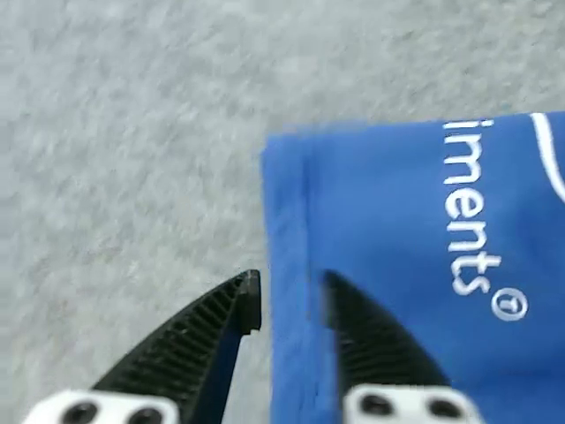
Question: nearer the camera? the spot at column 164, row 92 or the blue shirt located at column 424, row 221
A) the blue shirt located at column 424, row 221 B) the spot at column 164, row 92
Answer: A)

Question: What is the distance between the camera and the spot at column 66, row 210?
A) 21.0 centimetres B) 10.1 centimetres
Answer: A)

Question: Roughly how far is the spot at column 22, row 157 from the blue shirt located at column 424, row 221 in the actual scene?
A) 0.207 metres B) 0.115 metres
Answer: A)

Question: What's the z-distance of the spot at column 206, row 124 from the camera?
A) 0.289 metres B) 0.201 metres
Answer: B)

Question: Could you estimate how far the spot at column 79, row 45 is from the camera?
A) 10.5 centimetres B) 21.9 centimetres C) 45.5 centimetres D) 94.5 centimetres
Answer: B)

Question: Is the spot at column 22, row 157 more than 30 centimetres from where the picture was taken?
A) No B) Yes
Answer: A)

